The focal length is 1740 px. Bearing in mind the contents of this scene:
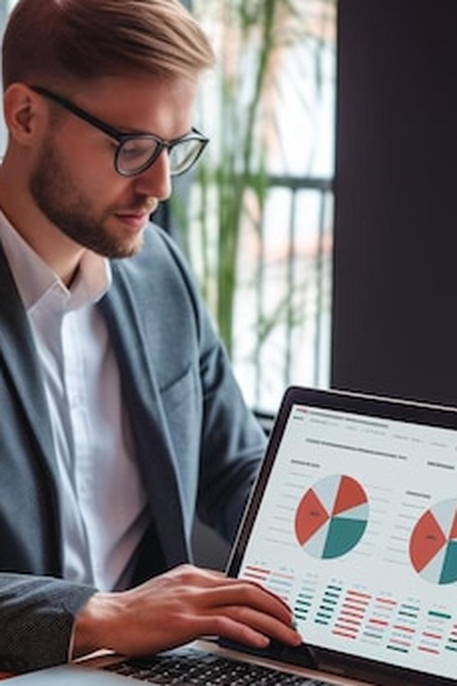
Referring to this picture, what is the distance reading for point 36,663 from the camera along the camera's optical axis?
1.58 metres

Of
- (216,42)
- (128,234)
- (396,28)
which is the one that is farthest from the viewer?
(216,42)

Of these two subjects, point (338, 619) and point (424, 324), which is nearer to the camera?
point (338, 619)

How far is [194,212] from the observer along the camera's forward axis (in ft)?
12.1

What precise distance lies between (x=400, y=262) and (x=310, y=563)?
1328 mm

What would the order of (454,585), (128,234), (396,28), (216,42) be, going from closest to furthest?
1. (454,585)
2. (128,234)
3. (396,28)
4. (216,42)

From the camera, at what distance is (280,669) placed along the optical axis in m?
1.60

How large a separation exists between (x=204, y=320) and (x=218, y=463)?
0.19 m

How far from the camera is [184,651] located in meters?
1.65

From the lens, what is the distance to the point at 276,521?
1687 mm

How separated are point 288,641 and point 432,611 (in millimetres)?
141

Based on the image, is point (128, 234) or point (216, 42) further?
point (216, 42)

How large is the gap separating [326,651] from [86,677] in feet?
0.73

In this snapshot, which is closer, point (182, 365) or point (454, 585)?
point (454, 585)

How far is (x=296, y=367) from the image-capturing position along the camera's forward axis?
148 inches

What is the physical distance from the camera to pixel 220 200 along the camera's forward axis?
3542mm

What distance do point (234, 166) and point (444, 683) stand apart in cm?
216

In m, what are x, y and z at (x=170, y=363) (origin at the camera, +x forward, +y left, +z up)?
(2.14, 0.07, -0.03)

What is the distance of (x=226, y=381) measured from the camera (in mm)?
2266

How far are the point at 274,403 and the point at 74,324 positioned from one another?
64.0 inches

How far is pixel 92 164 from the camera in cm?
190

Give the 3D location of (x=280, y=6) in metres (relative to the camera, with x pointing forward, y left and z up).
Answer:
(3.50, -0.10, 0.67)

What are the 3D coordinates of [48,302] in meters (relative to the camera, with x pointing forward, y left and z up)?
(2.03, 0.21, 0.05)
